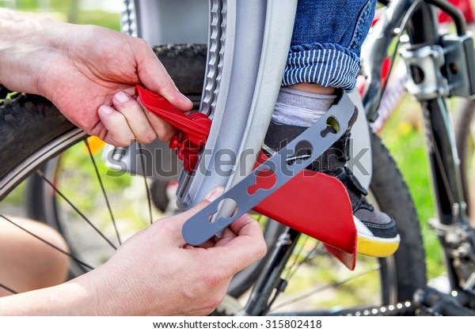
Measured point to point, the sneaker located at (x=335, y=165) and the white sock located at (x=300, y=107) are 2.4 inches apart.
